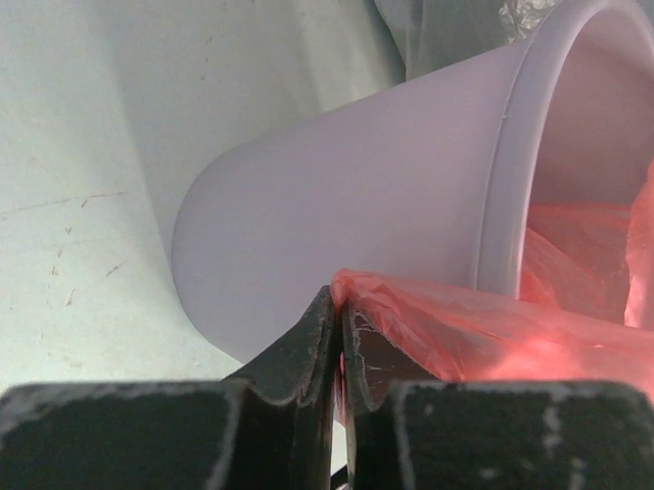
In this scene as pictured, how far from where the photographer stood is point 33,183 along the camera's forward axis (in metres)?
0.269

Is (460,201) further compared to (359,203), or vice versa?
(359,203)

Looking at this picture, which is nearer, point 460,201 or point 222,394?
point 222,394

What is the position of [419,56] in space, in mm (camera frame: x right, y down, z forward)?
(87, -178, 411)

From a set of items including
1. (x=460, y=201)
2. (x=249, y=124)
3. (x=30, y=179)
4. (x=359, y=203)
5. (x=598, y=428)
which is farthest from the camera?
(x=249, y=124)

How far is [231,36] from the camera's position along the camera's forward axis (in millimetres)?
353

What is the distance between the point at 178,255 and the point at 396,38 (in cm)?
30.5

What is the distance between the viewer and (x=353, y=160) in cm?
19.2

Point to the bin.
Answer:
[366,194]

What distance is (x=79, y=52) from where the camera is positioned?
11.09 inches

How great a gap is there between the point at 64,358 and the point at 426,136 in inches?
10.36

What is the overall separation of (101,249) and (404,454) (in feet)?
1.008

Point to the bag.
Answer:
(621, 327)

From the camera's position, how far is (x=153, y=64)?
1.029 ft

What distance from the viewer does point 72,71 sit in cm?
28.0

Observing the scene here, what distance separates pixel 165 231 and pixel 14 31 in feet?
0.479

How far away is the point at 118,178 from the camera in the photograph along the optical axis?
0.301 metres

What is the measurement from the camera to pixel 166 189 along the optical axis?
1.060ft

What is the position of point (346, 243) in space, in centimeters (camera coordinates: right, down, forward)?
(0.9, -0.1, 18.5)
